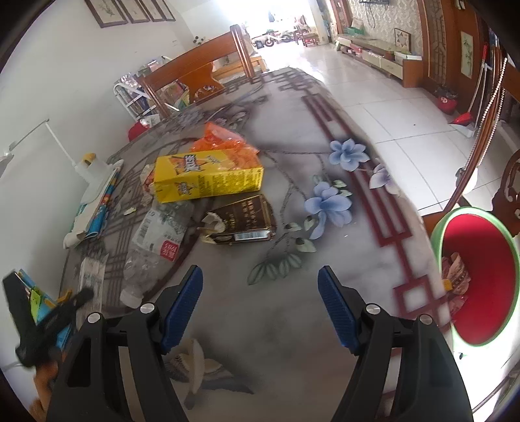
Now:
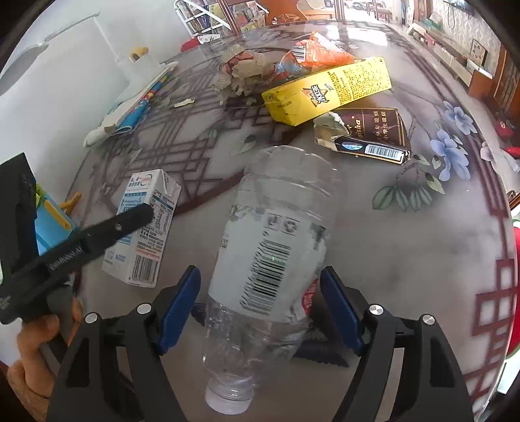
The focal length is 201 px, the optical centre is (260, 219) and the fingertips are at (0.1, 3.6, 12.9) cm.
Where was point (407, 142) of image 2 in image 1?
[272, 219]
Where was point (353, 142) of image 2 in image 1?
[224, 235]
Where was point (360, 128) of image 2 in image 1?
[233, 219]
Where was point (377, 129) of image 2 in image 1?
[246, 217]
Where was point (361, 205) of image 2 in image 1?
[238, 284]
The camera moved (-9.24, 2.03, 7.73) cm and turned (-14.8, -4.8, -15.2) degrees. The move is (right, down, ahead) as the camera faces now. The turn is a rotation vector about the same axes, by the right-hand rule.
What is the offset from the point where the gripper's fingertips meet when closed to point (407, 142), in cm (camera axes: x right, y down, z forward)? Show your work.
Match in image 1: (272, 219)
Lens distortion: too large to triangulate
Depth ~ 13.1 cm
Right of the camera ~ 12.9 cm
Down from the camera ~ -6.7 cm
From the fingertips = (right, down, depth) - fingertips = (12.9, -6.7, 13.1) - (0.1, 3.6, 12.9) = (12.8, -10.3, 0.2) cm
Between the fingers? no
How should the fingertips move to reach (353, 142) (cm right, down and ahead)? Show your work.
Match in image 1: (224, 235)
Lens distortion: too large to triangulate
Depth ~ 14.2 cm
Right of the camera ~ 7.6 cm
Down from the camera ~ -6.2 cm
From the fingertips = (right, down, depth) - fingertips = (7.6, -6.2, 14.2) - (0.1, 3.6, 12.9) = (7.5, -9.8, 1.3) cm
Between the fingers? no
